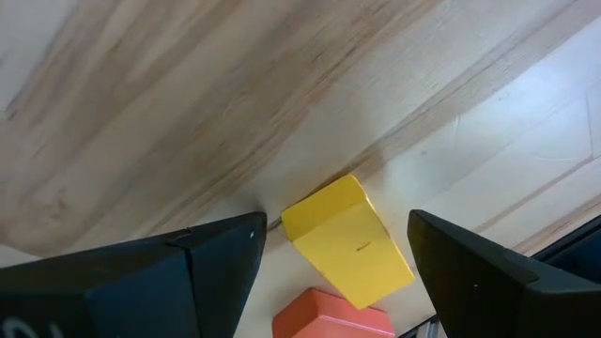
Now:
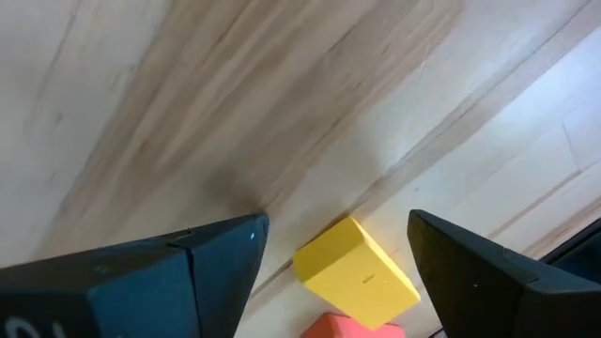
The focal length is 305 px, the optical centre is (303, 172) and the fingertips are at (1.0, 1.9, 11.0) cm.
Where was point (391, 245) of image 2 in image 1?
[388, 216]
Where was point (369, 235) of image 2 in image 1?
[368, 197]
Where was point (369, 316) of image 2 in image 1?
[359, 293]
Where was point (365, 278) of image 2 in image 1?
[359, 246]
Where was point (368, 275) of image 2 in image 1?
[363, 242]
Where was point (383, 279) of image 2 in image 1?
[379, 248]
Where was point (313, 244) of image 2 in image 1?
[305, 203]
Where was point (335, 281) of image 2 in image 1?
[327, 244]
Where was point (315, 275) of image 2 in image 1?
[307, 234]
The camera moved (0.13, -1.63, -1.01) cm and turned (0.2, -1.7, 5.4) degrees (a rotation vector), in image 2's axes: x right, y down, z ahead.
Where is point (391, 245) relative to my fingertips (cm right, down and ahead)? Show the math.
Match in image 1: (388, 216)
Lens distortion: small
Without the rotation = (388, 216) rotated by (-0.2, 1.7, -5.4) degrees = (402, 209)
Disparity in y = 209 - 245 = -36 px
Pixels from centre = 209 - 172 = 37 px
Depth = (focal length * move down - pixels from centre * move ahead) / disparity = (305 * (-1.63) - 37 * (-1.01)) / (-36) = (-497.15 - (-37.37)) / (-36) = -459.78 / (-36) = 12.8 cm
Right of the camera = (x - centre x) * depth / focal length = (391 - 303) * 12.8 / 305 = 3.7 cm
Down from the camera = (y - centre y) * depth / focal length = (245 - 172) * 12.8 / 305 = 3.1 cm
From the fingertips = (right, down, depth) - fingertips = (3.7, 3.1, 12.8) - (1.0, 1.9, 11.0) = (2.7, 1.2, 1.8) cm
Between the fingers? maybe
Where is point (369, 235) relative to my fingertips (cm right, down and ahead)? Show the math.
Match in image 1: (368, 197)
Lens distortion: small
Without the rotation = (368, 197) rotated by (-0.2, 1.7, -5.4) degrees = (380, 192)
Disparity in y = 192 - 235 = -43 px
Pixels from centre = 192 - 172 = 20 px
Depth = (focal length * move down - pixels from centre * move ahead) / disparity = (305 * (-1.63) - 20 * (-1.01)) / (-43) = (-497.15 - (-20.2)) / (-43) = -476.95 / (-43) = 11.1 cm
Right of the camera = (x - centre x) * depth / focal length = (369 - 303) * 11.1 / 305 = 2.4 cm
Down from the camera = (y - centre y) * depth / focal length = (235 - 172) * 11.1 / 305 = 2.3 cm
From the fingertips = (right, down, depth) - fingertips = (2.4, 2.3, 11.1) - (1.0, 1.9, 11.0) = (1.4, 0.4, 0.1) cm
Between the fingers? yes
